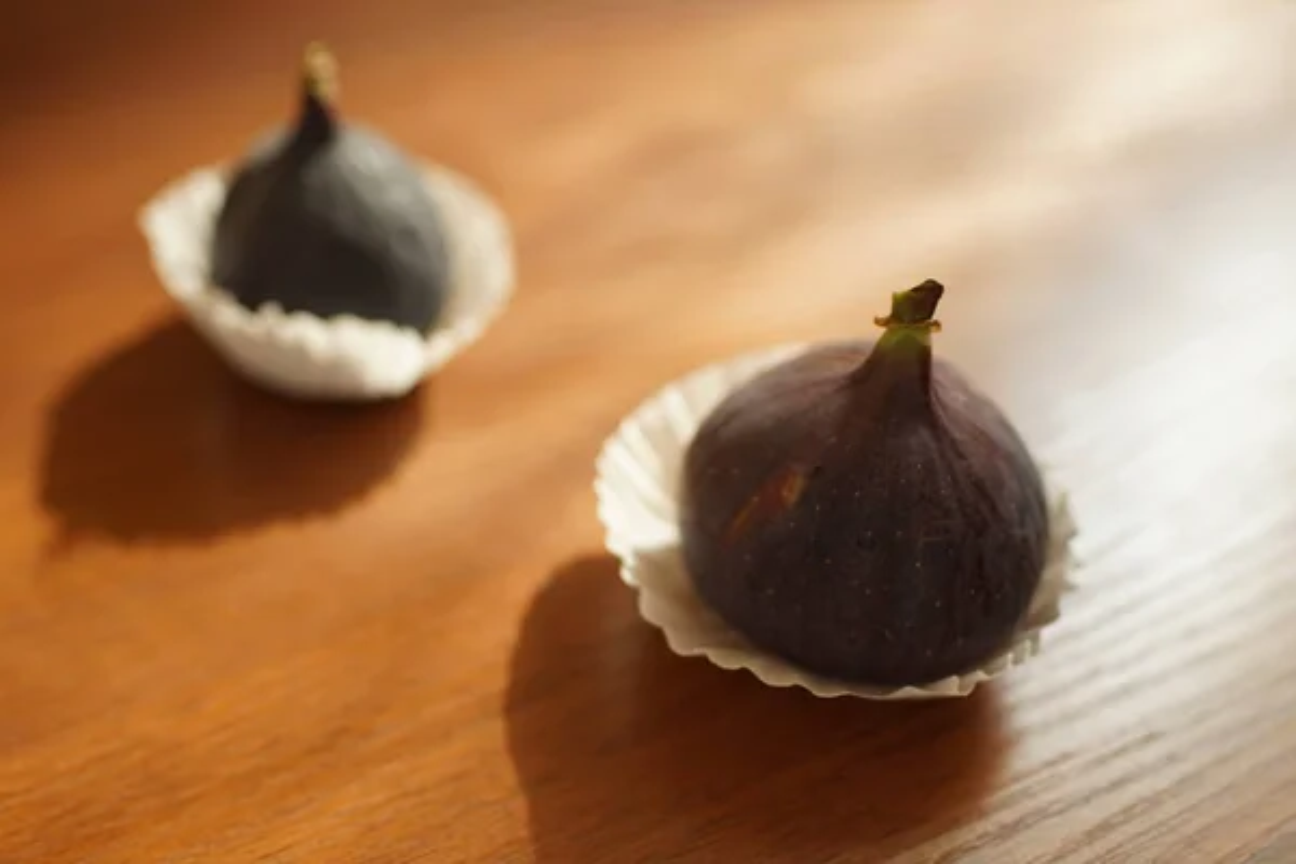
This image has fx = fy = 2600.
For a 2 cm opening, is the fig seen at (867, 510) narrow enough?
no
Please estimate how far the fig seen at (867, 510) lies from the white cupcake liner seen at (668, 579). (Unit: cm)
Just about 3.8 cm.
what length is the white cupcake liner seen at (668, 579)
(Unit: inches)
2.6 in.
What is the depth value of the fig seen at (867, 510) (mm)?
It's about 339 mm away.
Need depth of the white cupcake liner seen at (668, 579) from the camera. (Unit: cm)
36.5 cm or so.
